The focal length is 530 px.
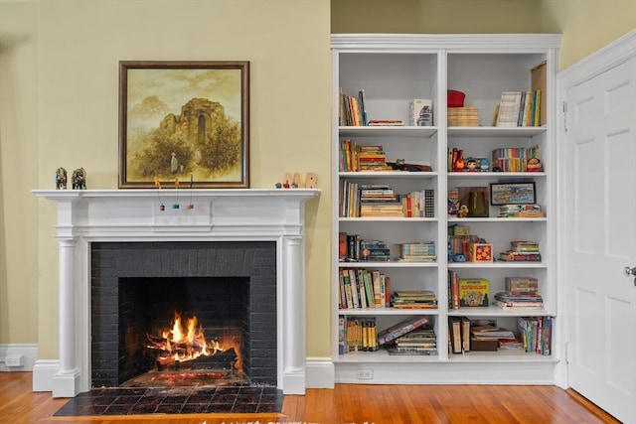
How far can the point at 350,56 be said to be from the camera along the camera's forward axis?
397 centimetres

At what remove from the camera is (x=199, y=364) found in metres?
3.91

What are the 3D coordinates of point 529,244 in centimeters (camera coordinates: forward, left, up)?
(382, -152, -24)

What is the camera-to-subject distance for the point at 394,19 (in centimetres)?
407

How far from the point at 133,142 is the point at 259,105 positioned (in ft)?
2.88

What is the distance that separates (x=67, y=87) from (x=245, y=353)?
2.17 m

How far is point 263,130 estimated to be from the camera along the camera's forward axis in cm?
360

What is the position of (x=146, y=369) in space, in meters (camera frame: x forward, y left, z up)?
(3.83, 1.23, -1.14)

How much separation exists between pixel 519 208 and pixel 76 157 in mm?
3086

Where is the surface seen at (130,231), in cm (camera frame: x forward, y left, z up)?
(353, 124, -13)

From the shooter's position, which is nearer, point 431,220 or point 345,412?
point 345,412

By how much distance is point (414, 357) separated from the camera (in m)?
3.70

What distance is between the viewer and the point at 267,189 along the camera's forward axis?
3469 mm

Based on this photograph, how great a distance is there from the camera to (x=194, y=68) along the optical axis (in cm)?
358

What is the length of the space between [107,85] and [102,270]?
48.7 inches

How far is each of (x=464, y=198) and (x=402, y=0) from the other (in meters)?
1.58

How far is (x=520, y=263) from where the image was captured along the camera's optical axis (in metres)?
3.77

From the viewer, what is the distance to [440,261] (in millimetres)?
3709

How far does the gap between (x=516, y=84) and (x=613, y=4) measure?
3.29 feet
